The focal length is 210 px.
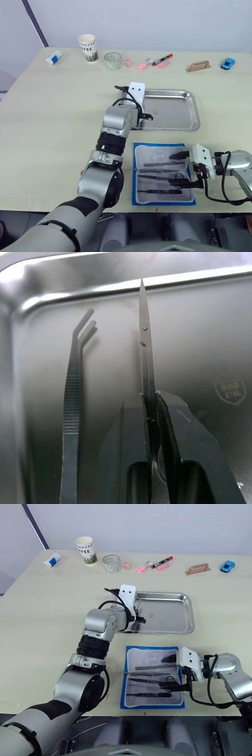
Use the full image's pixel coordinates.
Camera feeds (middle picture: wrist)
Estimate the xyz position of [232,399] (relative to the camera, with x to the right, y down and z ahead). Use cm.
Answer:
(6.9, 1.4, 13.3)

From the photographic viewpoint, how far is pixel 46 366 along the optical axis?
136 millimetres

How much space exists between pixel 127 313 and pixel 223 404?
0.09 m

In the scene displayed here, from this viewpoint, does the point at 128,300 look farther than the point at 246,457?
Yes

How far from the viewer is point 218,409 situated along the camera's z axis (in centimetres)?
13.0

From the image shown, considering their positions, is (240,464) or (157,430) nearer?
(157,430)

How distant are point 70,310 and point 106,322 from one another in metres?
0.03

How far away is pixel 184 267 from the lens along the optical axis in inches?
6.38

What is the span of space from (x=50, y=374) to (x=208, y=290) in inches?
5.58

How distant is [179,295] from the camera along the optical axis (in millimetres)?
167

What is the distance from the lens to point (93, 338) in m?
0.15

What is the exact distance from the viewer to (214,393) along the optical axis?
0.442 ft

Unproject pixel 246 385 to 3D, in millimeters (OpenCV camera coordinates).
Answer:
(81, 5, 137)

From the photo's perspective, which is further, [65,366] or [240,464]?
[65,366]

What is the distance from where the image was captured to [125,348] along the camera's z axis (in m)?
0.15

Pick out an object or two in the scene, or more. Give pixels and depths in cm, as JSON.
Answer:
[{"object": "scissors", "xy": [144, 346], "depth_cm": 10.9}]

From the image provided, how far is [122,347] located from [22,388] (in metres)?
0.07

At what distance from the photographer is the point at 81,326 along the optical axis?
152 mm
